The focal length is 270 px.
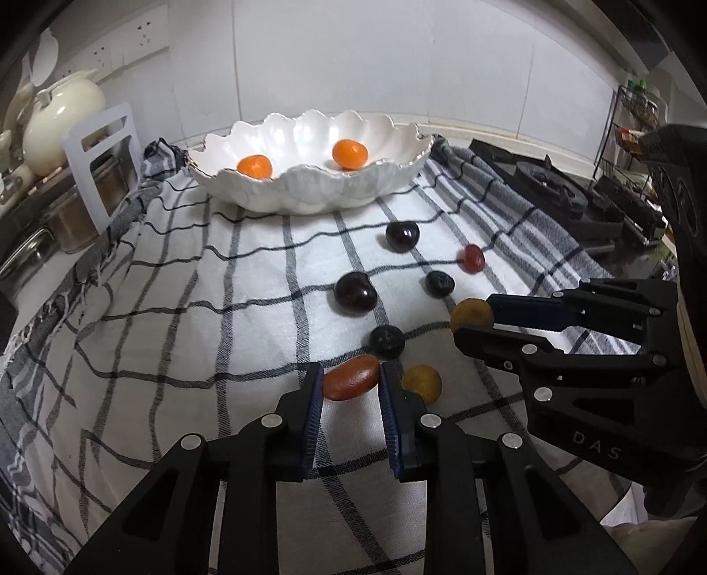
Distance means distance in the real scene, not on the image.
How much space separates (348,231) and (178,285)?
160 millimetres

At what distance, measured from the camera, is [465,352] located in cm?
13.7

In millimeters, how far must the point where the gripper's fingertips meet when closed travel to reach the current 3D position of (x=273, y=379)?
49

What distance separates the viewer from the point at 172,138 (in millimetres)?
331

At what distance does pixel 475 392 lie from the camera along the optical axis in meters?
0.144

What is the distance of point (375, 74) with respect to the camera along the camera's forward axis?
341 millimetres

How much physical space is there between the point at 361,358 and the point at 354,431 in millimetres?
43

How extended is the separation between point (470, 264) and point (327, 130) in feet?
1.041

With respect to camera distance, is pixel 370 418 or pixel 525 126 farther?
pixel 525 126

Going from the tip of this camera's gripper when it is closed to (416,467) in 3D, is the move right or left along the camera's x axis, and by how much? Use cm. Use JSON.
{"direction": "right", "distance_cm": 1.8}

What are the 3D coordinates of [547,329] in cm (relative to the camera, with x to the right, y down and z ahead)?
(11.2, 1.7, 12.4)

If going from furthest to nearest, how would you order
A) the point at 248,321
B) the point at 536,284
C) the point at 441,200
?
1. the point at 441,200
2. the point at 536,284
3. the point at 248,321

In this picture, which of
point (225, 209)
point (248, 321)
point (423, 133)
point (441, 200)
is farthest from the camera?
point (423, 133)

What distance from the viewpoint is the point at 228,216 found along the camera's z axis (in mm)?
257

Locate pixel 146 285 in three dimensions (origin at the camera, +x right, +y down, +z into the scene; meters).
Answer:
(-0.187, -0.014, 0.197)

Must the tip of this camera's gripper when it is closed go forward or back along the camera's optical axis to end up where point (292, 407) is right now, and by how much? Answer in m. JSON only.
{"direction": "back", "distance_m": 0.046}

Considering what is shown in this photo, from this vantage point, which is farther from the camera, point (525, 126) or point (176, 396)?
point (525, 126)

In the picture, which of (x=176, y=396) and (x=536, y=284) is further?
(x=536, y=284)

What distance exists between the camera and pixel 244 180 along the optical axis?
18.6 centimetres

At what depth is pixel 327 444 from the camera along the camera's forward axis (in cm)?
12.6

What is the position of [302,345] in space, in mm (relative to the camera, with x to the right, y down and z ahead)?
(-30, 28, 165)

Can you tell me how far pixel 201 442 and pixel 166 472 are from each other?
0.049ft

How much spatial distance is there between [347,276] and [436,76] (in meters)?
0.460

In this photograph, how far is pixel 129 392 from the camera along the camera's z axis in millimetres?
131

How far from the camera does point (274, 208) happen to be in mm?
227

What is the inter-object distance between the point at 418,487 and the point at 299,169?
0.693 feet

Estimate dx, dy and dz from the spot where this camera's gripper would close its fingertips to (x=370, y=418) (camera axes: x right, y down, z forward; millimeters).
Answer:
(11, 28, 5)
